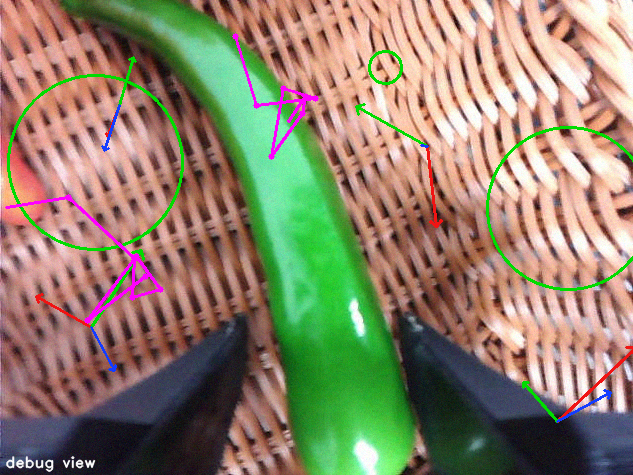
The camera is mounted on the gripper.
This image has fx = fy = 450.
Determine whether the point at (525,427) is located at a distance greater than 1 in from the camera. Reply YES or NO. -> YES
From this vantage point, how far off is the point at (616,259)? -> roughly 4 in
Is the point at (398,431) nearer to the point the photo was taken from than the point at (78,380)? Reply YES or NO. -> YES
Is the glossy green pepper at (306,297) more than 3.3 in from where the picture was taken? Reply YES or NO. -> YES
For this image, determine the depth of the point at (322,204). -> roughly 4 in
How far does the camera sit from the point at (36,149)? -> roughly 5 in
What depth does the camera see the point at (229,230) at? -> roughly 6 in
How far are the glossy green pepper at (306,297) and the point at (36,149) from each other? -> roughly 4 in
